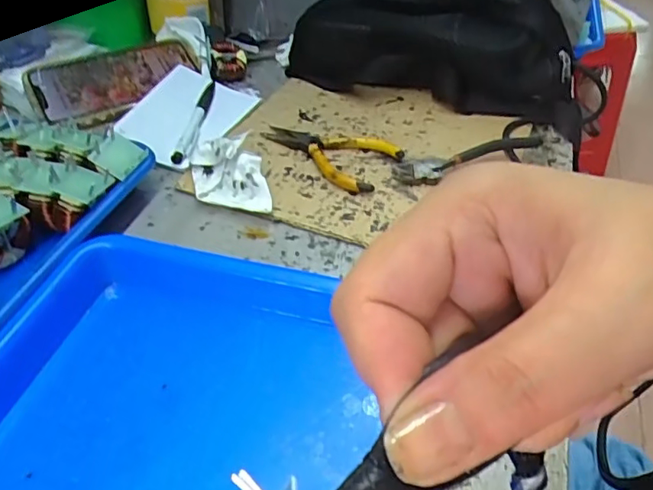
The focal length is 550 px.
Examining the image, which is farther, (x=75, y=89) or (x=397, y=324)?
(x=75, y=89)

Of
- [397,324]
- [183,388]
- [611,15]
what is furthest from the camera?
[611,15]

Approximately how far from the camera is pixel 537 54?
19.27 inches

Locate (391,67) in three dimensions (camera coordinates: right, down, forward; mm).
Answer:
(64, -175, 540)

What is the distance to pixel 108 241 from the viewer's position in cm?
36.3

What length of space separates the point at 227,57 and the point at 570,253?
53.9 centimetres

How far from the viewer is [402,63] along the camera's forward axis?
1.752 feet

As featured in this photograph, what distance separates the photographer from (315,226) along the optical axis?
41.4cm

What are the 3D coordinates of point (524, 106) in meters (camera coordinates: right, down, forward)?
(0.185, -0.129, 0.508)

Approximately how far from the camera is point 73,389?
1.029 ft

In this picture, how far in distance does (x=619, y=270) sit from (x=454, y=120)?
0.42 m

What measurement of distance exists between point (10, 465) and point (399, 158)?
13.73 inches

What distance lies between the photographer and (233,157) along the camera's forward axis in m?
0.44

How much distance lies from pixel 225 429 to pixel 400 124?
0.33 metres

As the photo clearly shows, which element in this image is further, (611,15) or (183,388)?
(611,15)

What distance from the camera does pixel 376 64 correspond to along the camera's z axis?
53.8 centimetres

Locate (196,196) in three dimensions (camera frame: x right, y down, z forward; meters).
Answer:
(-0.104, -0.038, 0.438)

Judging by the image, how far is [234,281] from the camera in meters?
0.35

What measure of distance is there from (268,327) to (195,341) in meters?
0.05

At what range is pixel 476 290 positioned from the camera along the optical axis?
13.0 cm

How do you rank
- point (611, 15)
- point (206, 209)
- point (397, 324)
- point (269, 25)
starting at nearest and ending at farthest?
point (397, 324) → point (206, 209) → point (269, 25) → point (611, 15)

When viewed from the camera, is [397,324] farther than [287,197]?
No

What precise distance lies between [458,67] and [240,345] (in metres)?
0.35
